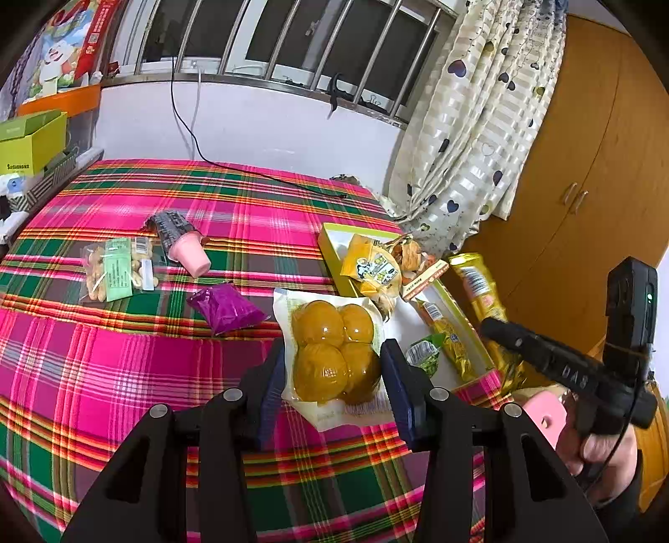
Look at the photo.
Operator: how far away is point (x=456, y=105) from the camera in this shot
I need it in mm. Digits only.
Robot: 615
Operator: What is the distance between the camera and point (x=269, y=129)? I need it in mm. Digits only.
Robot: 658
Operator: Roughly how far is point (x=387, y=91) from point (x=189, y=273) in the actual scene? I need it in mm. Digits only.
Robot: 855
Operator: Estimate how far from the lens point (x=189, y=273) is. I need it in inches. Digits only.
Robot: 10.5
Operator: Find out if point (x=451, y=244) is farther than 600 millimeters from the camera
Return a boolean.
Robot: True
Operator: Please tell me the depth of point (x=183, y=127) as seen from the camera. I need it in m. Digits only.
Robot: 0.563
